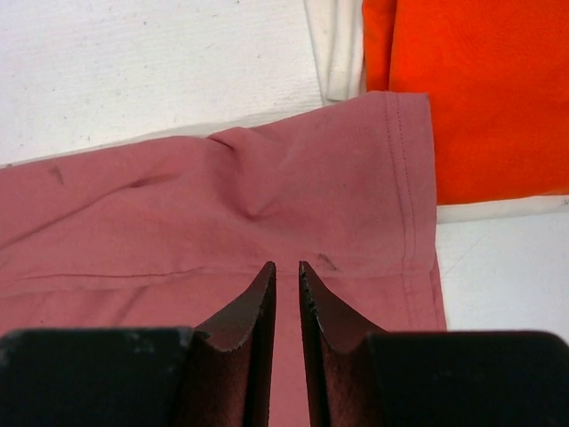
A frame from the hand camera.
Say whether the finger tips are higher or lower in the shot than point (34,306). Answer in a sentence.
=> In the shot, the finger tips appear higher than point (34,306).
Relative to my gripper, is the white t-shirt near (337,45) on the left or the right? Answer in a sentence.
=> I'm going with right.
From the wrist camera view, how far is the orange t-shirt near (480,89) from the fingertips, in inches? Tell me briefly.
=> About 5.6 inches from the orange t-shirt near (480,89).
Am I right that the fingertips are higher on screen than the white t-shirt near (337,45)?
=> No.
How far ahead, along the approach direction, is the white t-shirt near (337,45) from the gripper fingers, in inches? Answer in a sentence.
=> I'd say 5.7 inches.
